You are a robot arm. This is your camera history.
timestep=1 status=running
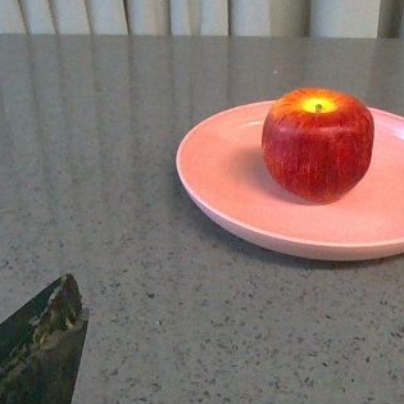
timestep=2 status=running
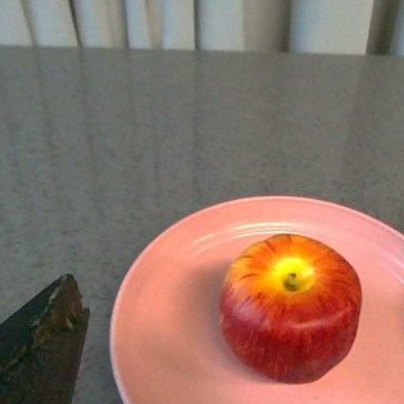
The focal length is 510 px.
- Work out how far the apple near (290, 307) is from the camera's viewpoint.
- 9.1 in
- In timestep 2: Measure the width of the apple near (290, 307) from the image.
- 2.6 in
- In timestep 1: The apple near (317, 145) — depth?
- 11.8 in
